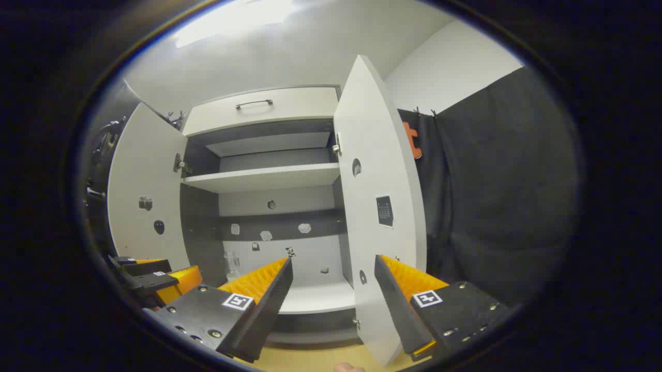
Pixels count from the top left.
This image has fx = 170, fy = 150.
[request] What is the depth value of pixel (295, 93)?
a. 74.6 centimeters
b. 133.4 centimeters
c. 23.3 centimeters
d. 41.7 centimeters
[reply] d
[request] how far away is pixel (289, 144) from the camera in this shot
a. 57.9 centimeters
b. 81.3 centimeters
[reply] a
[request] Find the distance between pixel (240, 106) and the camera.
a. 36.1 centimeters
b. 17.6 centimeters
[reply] a
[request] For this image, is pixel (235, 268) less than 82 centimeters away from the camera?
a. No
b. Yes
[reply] b
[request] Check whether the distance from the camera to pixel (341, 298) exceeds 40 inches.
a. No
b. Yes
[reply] a
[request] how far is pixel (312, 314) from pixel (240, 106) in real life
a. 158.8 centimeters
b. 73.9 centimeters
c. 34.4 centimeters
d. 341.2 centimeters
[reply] b
